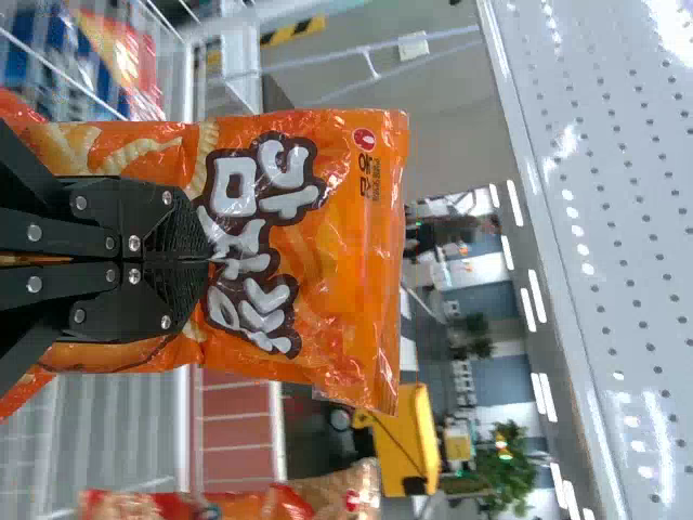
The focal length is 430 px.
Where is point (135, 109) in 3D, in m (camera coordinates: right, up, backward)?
(-0.228, 0.156, -0.447)

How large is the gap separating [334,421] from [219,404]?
2903 millimetres

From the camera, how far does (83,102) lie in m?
0.411

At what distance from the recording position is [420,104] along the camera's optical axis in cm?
167.6

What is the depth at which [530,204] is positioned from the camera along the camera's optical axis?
0.357 metres

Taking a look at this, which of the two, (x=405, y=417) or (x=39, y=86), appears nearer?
(x=39, y=86)

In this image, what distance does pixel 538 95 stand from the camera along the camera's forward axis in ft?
1.241

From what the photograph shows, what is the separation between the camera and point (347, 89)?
1.753 m

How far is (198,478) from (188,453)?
0.024m

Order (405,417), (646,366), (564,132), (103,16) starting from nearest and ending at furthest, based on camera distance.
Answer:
(646,366), (564,132), (103,16), (405,417)

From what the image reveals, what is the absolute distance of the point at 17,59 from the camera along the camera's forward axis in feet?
1.315

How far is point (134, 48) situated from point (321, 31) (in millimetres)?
1708

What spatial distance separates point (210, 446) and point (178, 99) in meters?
0.388

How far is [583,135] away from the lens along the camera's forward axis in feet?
1.177

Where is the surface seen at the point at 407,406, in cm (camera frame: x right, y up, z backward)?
(40.1, -106.7, -303.7)

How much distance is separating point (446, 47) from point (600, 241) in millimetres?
1486

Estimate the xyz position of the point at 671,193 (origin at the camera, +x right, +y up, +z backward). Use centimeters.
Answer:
(24.9, 5.0, -32.9)

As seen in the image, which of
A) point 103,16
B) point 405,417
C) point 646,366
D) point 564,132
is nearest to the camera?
point 646,366

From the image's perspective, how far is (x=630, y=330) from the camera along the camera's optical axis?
12.24 inches

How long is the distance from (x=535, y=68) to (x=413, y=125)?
4.555ft

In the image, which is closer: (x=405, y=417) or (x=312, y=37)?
(x=312, y=37)

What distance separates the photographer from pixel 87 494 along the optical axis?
0.292 metres
